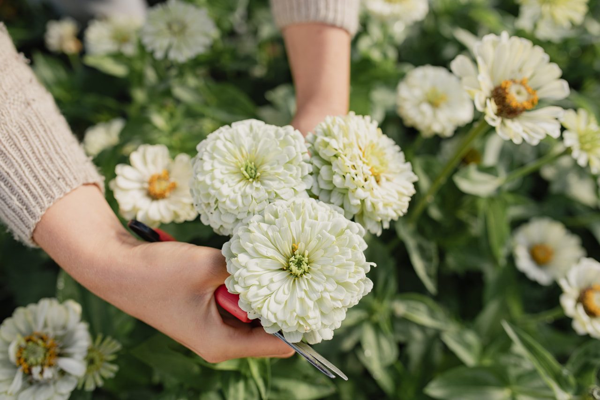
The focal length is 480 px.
- farther of point (176,214) and the pruning shears: point (176,214)
- estimated depth of the flower stem seen at (448,167): 16 in
- camera proximity the flower with yellow disc florets seen at (513,87) vs point (318,299): point (318,299)
